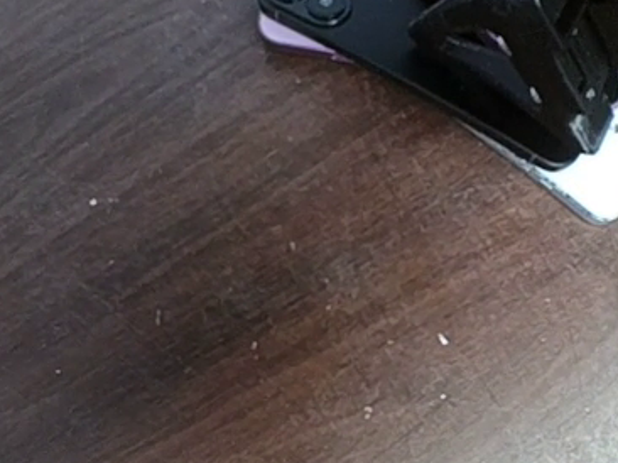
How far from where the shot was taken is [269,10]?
22.2 cm

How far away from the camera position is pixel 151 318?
21.7 cm

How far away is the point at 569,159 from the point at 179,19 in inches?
7.07

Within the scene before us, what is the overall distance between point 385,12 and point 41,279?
7.10 inches

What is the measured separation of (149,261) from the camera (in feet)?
0.728

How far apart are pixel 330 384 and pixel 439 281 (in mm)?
57

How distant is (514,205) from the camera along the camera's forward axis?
8.66 inches

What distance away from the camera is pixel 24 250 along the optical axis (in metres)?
0.225

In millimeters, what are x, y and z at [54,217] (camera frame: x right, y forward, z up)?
(-109, 228, 6)

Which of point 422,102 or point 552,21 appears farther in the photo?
point 422,102

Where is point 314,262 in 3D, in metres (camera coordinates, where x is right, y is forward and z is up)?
(0.002, 0.219, -0.012)

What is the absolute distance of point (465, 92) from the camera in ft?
0.681

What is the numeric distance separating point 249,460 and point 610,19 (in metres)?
0.191

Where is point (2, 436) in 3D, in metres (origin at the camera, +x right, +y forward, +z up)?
(-0.130, 0.208, -0.088)

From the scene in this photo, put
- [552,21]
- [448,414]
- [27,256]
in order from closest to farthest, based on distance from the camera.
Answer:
[552,21], [448,414], [27,256]

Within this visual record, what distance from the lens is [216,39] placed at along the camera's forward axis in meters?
0.242

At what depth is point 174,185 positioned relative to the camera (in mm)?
228

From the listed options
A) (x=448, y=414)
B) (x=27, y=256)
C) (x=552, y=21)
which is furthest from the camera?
(x=27, y=256)

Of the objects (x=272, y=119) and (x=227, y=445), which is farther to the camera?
(x=272, y=119)

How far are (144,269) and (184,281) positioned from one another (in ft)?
0.058

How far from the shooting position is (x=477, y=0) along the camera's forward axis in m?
0.147

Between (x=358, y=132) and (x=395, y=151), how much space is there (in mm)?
17
